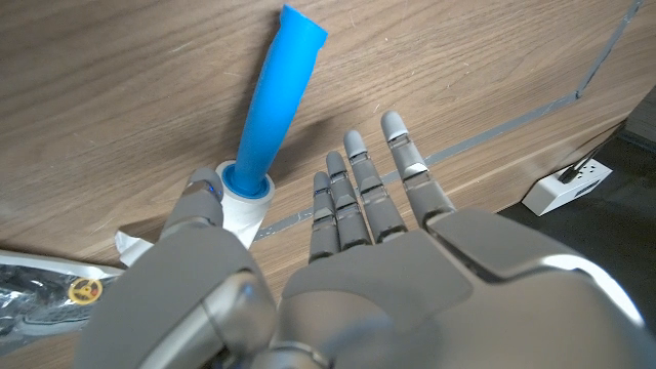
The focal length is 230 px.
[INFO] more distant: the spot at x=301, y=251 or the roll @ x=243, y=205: the spot at x=301, y=251
